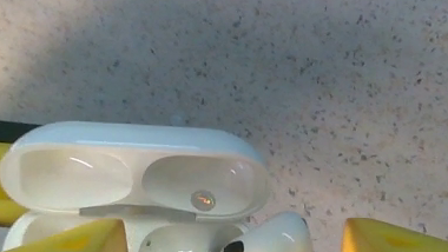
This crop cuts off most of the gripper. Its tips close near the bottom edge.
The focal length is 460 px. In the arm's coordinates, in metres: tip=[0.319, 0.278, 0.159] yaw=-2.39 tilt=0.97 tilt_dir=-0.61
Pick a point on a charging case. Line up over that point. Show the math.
Charging case: pixel (137, 197)
Where the gripper would land: (249, 249)
Gap right in the picture ≈ -0.024 m
Gap up in the picture ≈ 0.011 m
Picture right, in the arm's axes = (cos(yaw), sin(yaw)) = (cos(-2.39), sin(-2.39)) = (-0.731, -0.683)
Picture up, in the arm's axes = (-sin(yaw), cos(yaw)) = (0.683, -0.731)
Move = gap right × picture right + gap up × picture up = -0.024 × (-0.731, -0.683) + 0.011 × (0.683, -0.731) = (0.025, 0.008) m
New position = tip + move = (0.319, 0.278) + (0.025, 0.008) = (0.344, 0.286) m
Length of the move = √(0.025² + 0.008²) = 0.026 m
Lined up before moving (within 0.02 m)? 0.026 ≥ 0.02, so no
